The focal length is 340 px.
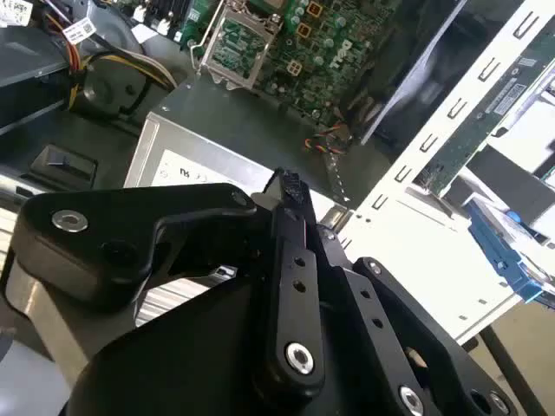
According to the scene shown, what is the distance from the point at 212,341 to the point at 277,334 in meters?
0.013

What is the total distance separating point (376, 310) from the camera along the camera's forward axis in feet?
0.286

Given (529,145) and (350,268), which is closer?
(350,268)

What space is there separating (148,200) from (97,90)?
1.019ft

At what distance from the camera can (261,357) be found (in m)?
0.063

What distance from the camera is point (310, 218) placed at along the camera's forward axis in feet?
0.427

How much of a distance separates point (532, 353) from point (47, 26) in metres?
2.481

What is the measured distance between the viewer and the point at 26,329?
2.95 inches

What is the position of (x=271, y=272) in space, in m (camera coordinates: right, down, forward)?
(-0.001, 0.016, 0.085)

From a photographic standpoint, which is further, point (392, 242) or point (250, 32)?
point (392, 242)

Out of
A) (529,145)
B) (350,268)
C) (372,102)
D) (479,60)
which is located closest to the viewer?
(350,268)

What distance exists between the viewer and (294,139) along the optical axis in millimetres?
287

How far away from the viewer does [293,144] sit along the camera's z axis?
0.278 m

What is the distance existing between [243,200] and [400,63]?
15.2 cm

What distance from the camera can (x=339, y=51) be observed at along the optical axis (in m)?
0.312

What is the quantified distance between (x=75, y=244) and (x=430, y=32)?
19.8cm

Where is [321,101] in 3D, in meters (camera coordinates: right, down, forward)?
(0.044, -0.103, 0.335)

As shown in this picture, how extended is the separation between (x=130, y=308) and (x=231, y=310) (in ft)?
0.069

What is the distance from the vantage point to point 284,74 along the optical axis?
321mm

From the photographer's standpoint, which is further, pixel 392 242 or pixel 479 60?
pixel 392 242

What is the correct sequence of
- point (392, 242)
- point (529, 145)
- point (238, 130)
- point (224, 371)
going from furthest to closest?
point (392, 242), point (529, 145), point (238, 130), point (224, 371)

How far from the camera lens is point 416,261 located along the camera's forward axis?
0.462 m

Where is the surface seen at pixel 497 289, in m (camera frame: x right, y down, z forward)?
(0.318, 0.118, 0.490)
